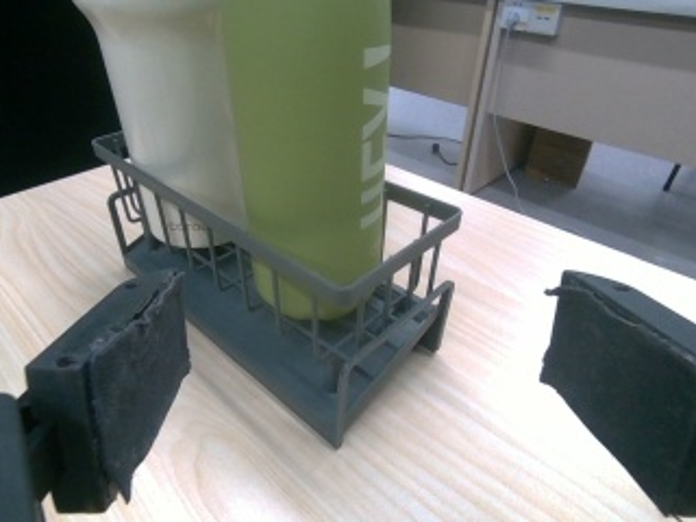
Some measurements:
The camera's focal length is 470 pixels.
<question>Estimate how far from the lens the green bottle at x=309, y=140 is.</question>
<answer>That's 19.1 cm.</answer>
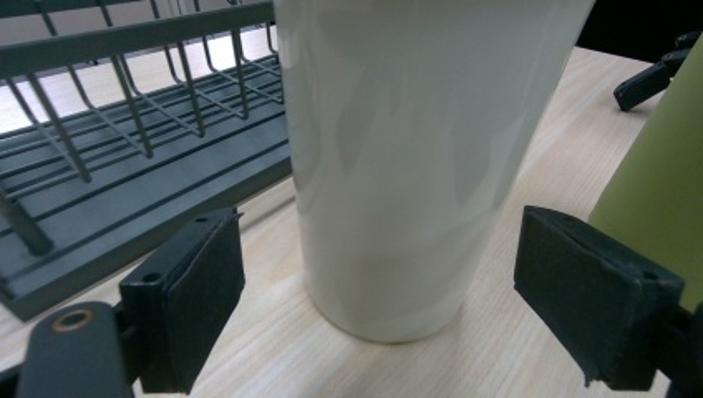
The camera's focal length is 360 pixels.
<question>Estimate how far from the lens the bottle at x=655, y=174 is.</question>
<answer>That's 14.7 cm.</answer>
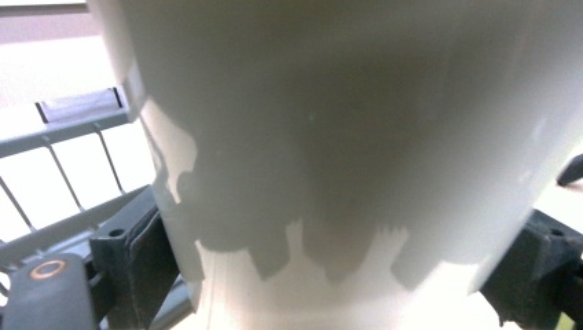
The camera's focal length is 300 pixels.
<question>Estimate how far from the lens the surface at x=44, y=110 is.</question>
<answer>That's 188.1 cm.</answer>
